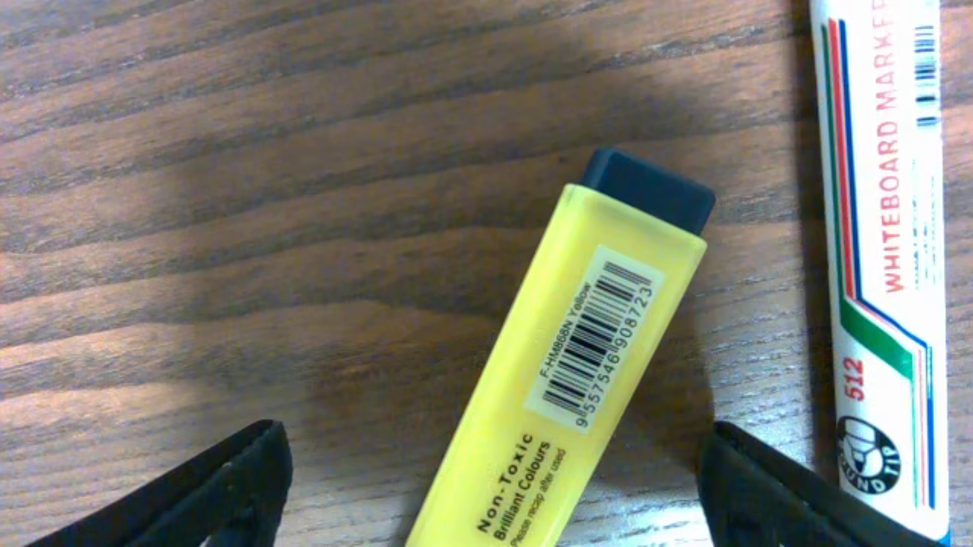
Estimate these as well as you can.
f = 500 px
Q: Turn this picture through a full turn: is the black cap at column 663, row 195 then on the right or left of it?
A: Right
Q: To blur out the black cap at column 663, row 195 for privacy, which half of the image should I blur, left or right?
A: Right
